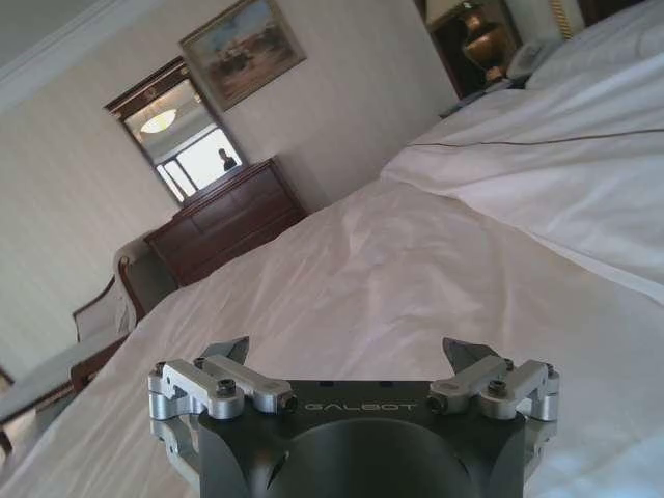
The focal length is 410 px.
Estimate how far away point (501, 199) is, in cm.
64.7
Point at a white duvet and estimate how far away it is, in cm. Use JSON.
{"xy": [458, 246], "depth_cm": 66.7}
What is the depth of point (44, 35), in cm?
288.9
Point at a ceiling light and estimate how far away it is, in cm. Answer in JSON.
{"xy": [158, 123], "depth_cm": 323.0}
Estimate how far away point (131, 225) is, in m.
3.450
